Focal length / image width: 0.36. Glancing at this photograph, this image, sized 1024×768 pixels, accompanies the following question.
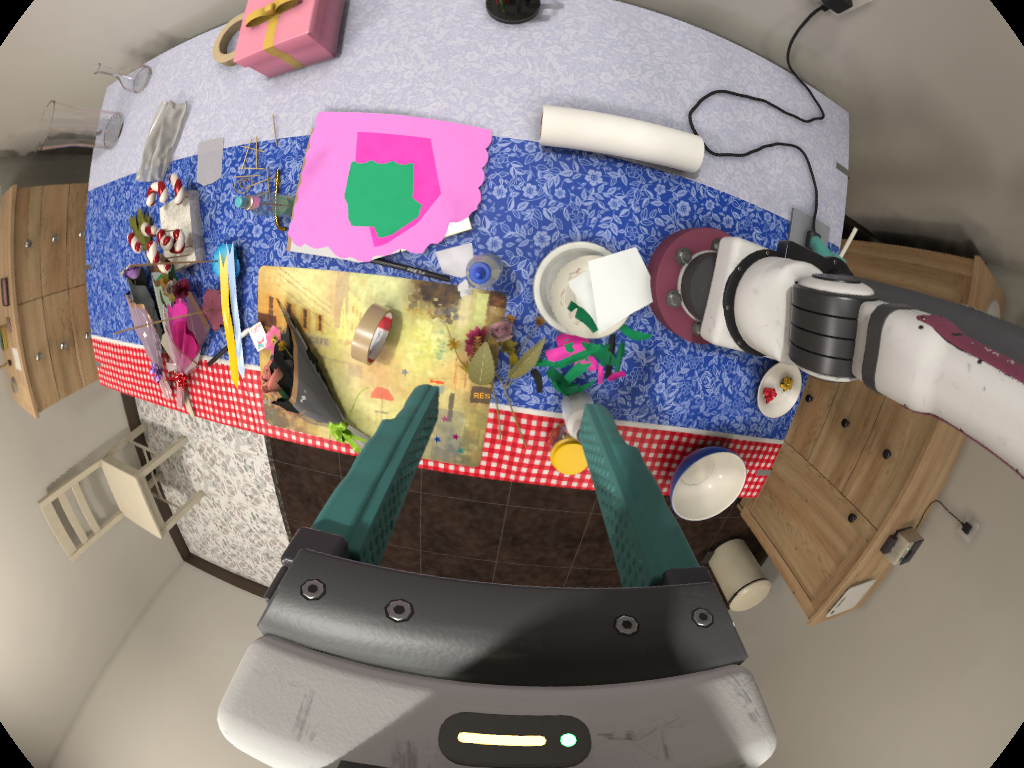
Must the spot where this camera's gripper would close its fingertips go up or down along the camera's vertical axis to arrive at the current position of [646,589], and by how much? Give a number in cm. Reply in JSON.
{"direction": "down", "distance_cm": 2.5}

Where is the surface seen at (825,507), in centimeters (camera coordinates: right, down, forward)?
(120.7, 47.6, 100.6)

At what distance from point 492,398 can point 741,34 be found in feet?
2.679

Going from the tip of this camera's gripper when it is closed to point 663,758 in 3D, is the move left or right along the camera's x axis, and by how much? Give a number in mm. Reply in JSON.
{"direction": "right", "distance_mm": 20}

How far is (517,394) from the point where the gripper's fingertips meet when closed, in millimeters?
403

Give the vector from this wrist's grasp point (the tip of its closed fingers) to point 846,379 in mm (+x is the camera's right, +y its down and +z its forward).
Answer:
(271, -16, 44)

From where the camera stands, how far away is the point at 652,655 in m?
0.044

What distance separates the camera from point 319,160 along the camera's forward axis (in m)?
0.426

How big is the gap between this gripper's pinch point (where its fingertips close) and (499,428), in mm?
421

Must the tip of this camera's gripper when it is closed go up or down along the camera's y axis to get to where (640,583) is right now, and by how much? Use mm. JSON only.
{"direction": "down", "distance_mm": 36}

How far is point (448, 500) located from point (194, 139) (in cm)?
156.6

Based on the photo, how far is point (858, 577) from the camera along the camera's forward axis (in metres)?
0.775

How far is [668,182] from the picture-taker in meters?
0.450

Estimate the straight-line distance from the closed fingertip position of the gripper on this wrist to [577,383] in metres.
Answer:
0.408

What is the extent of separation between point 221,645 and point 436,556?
1.679 metres

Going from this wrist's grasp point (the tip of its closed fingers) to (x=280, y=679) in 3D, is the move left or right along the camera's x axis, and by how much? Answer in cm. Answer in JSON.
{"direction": "left", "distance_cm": 3.1}

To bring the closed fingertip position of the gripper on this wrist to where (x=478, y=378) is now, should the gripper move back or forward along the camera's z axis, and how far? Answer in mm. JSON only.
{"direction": "forward", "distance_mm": 353}

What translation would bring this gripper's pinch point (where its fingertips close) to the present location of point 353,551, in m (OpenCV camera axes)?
(-0.034, 0.025, -0.097)

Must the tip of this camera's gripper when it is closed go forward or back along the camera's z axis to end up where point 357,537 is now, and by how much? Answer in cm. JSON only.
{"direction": "back", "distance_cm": 9.3}

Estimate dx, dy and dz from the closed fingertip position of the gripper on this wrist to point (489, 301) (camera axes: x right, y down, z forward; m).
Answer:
(-0.031, -0.130, 0.350)
